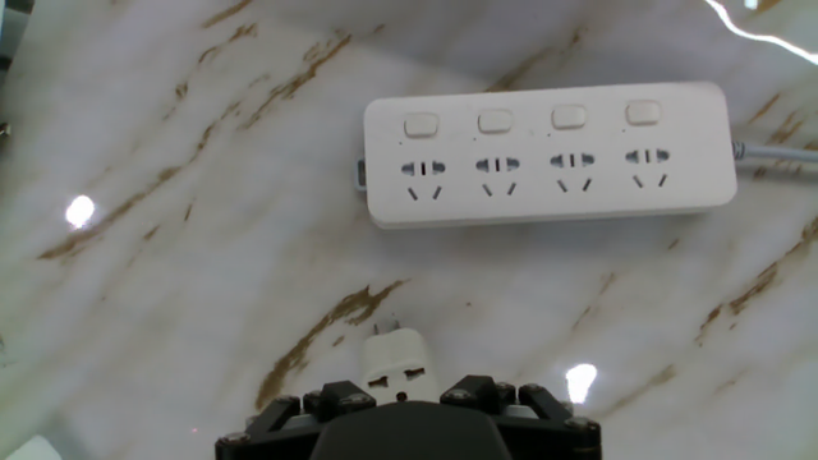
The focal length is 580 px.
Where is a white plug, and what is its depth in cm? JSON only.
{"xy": [399, 372], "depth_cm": 29.6}
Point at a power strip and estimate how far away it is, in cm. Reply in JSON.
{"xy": [603, 151], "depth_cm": 32.6}
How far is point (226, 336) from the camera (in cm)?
33.9
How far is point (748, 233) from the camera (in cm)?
35.0
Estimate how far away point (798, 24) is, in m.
0.368
